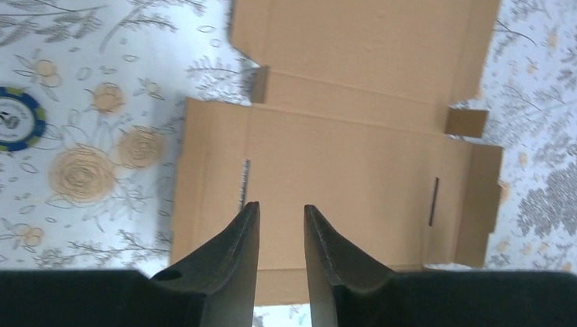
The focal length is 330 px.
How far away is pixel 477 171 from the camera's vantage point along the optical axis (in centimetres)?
33.7

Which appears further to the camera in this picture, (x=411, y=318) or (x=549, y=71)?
(x=549, y=71)

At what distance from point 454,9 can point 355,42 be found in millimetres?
111

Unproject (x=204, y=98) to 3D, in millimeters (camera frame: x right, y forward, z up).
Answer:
(-61, 245, 48)

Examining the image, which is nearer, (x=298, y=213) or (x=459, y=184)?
(x=298, y=213)

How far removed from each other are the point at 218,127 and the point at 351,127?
0.373 feet

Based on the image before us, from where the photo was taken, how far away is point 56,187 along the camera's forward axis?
0.221 metres

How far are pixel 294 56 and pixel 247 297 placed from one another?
0.206m

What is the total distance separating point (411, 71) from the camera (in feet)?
0.990

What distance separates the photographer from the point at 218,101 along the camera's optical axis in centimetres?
24.6

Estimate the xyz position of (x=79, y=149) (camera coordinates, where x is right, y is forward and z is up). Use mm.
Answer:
(-141, 222, 9)

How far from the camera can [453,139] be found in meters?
0.328

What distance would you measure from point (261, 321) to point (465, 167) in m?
0.251

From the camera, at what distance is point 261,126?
260 mm

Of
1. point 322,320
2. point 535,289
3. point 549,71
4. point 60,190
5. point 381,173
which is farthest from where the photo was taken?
point 549,71

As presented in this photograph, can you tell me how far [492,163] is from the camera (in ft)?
1.095

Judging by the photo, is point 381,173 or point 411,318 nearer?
point 411,318

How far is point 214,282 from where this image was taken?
6.4 centimetres

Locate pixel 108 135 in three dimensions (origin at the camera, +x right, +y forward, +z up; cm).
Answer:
(-12.3, 22.7, 1.9)

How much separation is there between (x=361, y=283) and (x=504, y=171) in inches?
14.88

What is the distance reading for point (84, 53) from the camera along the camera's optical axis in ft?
0.703

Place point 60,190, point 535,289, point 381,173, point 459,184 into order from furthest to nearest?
point 459,184 → point 381,173 → point 60,190 → point 535,289

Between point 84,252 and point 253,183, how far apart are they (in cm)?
13.1
